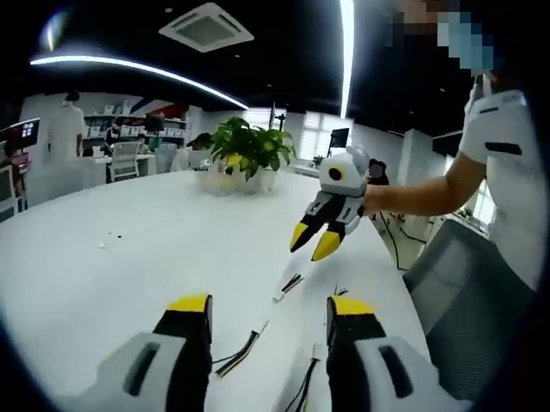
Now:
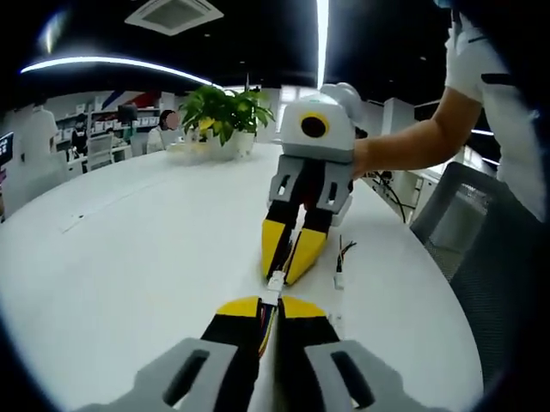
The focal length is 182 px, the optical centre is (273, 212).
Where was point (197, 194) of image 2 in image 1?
[224, 231]
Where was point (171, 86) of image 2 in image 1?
[199, 100]
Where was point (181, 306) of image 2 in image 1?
[216, 325]
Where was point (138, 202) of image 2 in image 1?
[172, 232]
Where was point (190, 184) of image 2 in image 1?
[217, 219]
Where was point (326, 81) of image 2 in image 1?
[349, 112]
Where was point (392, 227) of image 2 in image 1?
[385, 275]
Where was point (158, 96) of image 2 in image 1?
[186, 109]
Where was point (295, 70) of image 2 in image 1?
[319, 98]
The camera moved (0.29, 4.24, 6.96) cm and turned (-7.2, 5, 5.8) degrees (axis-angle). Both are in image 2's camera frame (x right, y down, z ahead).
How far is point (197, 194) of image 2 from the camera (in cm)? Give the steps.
Same point in image 1: (224, 231)
Lens distortion: too large to triangulate
Depth ≈ 33.3 cm
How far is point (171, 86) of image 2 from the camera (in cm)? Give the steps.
Same point in image 1: (199, 100)
Lens distortion: too large to triangulate
Depth ≈ 427.9 cm
